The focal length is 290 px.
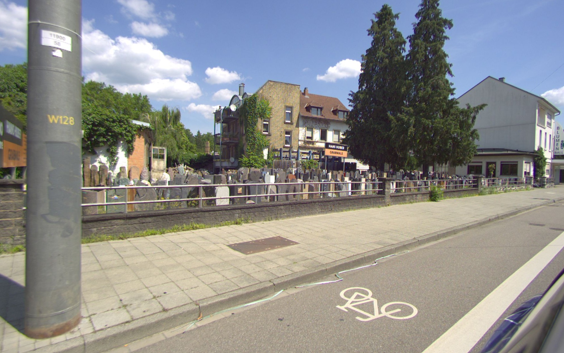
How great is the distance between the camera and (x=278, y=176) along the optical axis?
50.8 ft

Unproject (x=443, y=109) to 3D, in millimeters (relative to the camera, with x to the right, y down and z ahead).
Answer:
(12657, -5034, 23112)

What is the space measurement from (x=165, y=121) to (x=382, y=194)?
129ft

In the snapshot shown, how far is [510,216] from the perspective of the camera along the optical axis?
10394mm

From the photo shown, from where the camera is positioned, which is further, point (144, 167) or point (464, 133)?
point (464, 133)

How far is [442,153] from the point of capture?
23439mm

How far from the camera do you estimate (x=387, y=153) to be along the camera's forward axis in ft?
82.3

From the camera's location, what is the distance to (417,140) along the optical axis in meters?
22.5

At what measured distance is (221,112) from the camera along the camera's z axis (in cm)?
3965

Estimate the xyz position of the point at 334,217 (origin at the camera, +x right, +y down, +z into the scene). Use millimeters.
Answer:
(1472, 1097, 8194)

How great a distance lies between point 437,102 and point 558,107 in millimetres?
30078

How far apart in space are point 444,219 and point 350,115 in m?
22.1

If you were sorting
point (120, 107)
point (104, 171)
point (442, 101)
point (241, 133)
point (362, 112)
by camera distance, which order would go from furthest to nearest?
point (120, 107) > point (241, 133) > point (362, 112) > point (442, 101) > point (104, 171)

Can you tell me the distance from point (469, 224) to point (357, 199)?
10.5 feet

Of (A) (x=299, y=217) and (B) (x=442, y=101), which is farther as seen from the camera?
(B) (x=442, y=101)

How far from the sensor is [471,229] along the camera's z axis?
801 cm

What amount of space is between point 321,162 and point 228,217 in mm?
22199

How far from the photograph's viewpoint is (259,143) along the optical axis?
121ft

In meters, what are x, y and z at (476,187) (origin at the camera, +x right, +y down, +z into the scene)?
(11.37, 0.61, 17.39)

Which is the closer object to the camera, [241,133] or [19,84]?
[19,84]

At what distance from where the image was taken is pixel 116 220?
17.1ft

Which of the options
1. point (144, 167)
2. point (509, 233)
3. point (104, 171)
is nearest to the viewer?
point (509, 233)

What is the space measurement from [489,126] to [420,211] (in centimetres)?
3819
